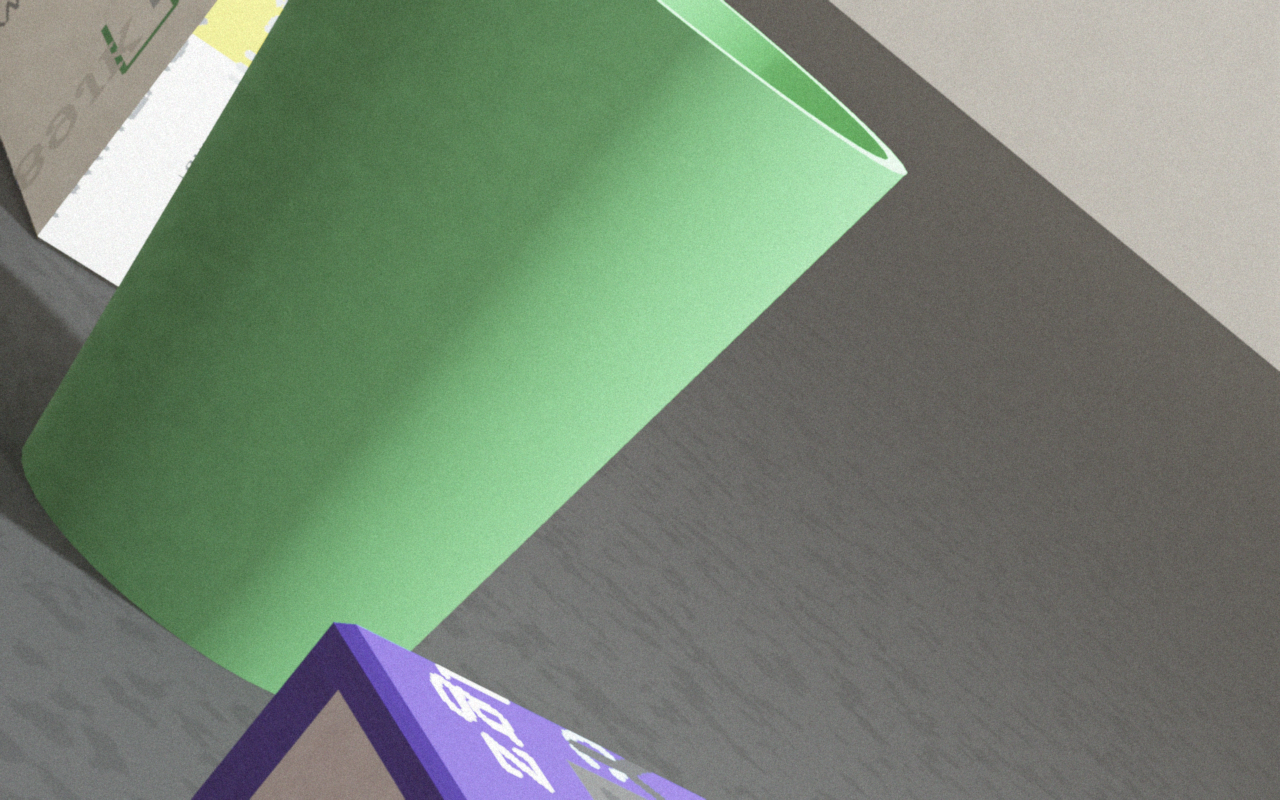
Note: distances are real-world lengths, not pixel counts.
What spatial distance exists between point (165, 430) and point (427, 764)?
23.1 cm

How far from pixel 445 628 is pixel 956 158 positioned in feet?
6.417

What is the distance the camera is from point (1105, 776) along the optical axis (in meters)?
0.771

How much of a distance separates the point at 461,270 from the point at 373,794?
21.3 centimetres

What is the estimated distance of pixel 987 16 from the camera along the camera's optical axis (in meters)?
3.147

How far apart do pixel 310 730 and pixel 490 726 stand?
0.011m

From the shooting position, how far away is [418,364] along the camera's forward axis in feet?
1.327

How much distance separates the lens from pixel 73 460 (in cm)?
42.2

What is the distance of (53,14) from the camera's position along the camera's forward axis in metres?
0.576

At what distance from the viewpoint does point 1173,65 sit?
311.1cm

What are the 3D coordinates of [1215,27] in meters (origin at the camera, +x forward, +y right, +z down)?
(3.101, 0.534, -0.346)

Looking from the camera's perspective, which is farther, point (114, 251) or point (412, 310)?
point (114, 251)

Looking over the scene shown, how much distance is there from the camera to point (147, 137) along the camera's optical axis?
52.7 centimetres

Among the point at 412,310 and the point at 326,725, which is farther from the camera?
the point at 412,310

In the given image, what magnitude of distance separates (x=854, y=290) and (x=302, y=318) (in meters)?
0.862

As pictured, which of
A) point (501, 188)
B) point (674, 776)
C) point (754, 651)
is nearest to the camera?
point (501, 188)

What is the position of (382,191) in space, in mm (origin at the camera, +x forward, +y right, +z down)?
(401, -31, -25)

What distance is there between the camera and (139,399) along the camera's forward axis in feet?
1.366

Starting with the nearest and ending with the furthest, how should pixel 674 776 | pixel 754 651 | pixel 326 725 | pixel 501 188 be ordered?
1. pixel 326 725
2. pixel 501 188
3. pixel 674 776
4. pixel 754 651

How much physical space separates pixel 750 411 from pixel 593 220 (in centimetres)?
46.5

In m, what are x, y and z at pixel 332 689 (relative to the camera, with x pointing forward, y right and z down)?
(0.197, -0.018, 0.017)

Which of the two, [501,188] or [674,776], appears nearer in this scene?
[501,188]

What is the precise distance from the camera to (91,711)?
377 mm
